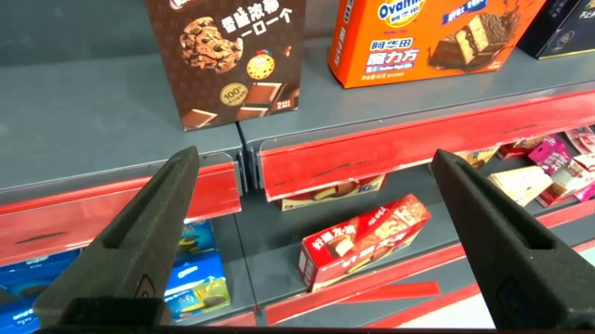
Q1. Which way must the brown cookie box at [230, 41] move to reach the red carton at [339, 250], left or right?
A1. Right

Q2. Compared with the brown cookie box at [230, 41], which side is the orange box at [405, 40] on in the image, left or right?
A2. Right

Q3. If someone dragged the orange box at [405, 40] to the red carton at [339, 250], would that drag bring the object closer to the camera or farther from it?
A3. Farther

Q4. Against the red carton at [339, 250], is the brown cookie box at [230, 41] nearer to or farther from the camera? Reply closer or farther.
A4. Closer

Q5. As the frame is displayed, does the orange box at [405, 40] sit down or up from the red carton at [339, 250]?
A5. Up

